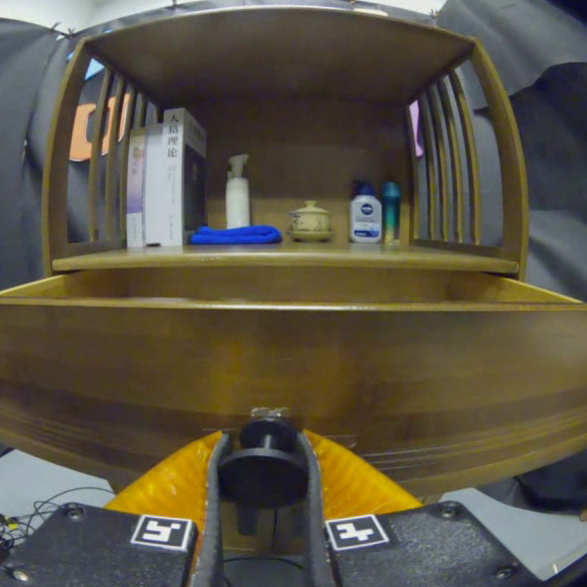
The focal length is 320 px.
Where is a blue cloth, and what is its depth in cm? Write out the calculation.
Position in the image: (247, 235)
Edges: (192, 235), (281, 235)
Apparent span = 281 - 192 = 89 px
Physical span ≈ 14.1 cm
Distance from the camera = focal length · physical span / apparent span = 320 · 14.1 / 89 = 50.7 cm
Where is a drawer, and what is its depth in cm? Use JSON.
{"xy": [451, 369], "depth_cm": 13.8}
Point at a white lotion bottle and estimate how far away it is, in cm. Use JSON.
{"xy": [239, 185], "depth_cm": 56.3}
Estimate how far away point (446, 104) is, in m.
0.35
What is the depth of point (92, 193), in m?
0.39
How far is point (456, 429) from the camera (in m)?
0.15
